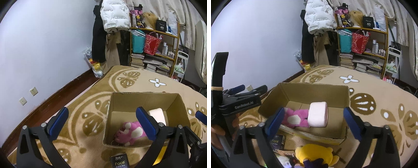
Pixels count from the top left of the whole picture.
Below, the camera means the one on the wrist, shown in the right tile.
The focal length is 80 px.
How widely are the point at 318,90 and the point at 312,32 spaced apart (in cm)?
81.0

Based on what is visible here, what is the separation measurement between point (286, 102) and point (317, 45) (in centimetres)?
96.1

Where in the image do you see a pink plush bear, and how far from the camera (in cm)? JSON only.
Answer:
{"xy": [295, 118], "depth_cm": 23.6}

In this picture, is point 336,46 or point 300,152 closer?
point 300,152

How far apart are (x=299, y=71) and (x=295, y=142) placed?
130.7cm

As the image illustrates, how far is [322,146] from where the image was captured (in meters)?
0.161

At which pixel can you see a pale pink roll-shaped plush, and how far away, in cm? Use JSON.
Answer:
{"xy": [318, 114], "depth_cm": 22.0}

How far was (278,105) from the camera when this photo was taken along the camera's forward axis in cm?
28.3

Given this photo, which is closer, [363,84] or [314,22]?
[363,84]

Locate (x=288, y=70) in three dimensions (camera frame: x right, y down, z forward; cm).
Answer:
(-42.9, -25.7, 124.2)

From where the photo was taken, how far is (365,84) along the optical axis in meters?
0.357

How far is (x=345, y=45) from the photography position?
882 millimetres

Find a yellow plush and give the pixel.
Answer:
[316,154]

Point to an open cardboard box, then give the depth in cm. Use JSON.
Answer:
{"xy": [314, 89], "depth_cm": 25.4}

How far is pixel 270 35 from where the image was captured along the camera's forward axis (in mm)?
821

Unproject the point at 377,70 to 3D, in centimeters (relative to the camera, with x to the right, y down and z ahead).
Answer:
(86.5, -20.9, 83.0)

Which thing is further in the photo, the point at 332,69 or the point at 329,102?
the point at 332,69

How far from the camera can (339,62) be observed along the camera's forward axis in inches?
44.90

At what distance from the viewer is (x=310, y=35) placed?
36.49 inches

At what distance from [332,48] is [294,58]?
62.1 centimetres

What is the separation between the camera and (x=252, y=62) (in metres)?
0.793
